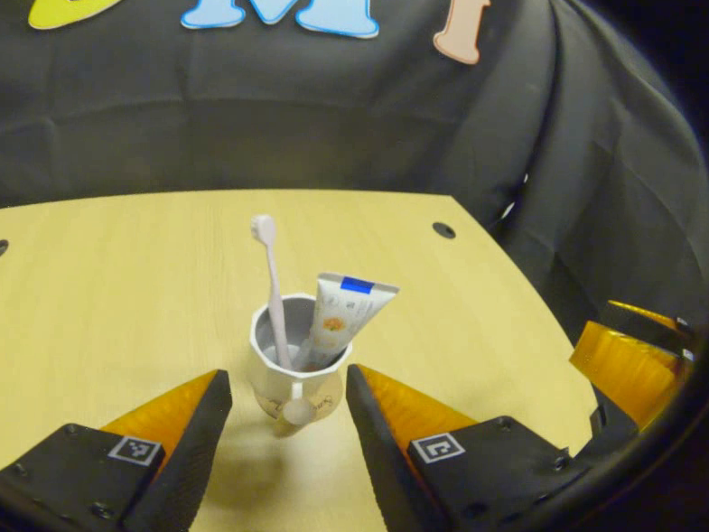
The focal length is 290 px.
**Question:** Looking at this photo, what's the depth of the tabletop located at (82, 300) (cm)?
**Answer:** Around 26.1 centimeters

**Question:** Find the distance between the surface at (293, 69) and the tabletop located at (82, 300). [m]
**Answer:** Around 0.593 meters

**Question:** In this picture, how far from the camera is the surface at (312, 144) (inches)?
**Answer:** Around 23.0 inches

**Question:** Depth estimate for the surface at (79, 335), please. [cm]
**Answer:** Around 22.9 centimeters

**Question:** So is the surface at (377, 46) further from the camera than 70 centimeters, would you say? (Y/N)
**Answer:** N

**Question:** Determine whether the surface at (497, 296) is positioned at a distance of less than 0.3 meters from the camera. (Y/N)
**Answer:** N

